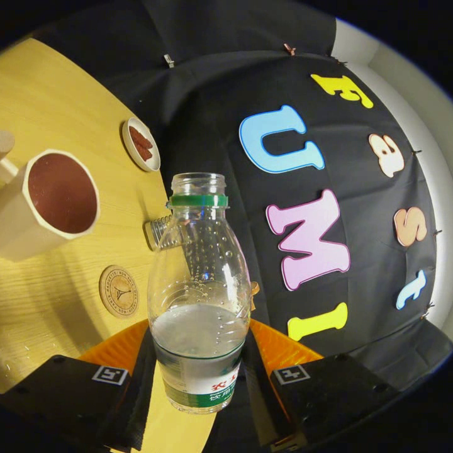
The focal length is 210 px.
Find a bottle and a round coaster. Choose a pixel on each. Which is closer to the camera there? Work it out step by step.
Bottle: at (199, 289), depth ≈ 9.6 cm
Round coaster: at (119, 291), depth ≈ 29.7 cm
Depths: 9.6 < 29.7
Closer: bottle
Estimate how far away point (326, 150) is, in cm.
63.3
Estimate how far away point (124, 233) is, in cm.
39.4
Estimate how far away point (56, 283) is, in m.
0.20
